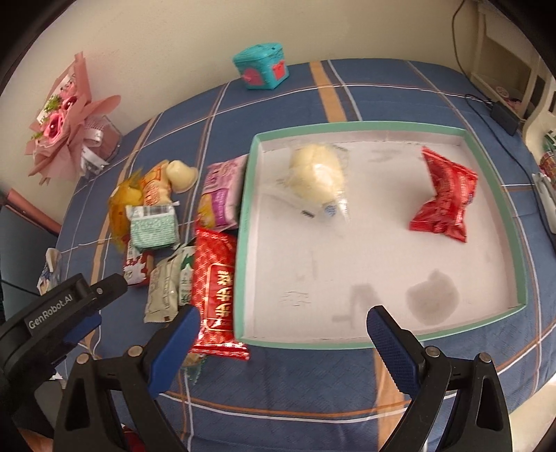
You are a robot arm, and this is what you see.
1. whats closer to the camera the spot at x=272, y=297 or the spot at x=207, y=82
Answer in a sentence.
Between the spot at x=207, y=82 and the spot at x=272, y=297, the nearer to the camera turns out to be the spot at x=272, y=297.
2. distance camera the spot at x=157, y=232
Answer in a sentence.
Judging by eye, the spot at x=157, y=232 is 22.5 centimeters from the camera.
3. Distance of the spot at x=341, y=356 from the lens? Answer in a sentence.
The spot at x=341, y=356 has a depth from the camera of 16.2 centimeters.
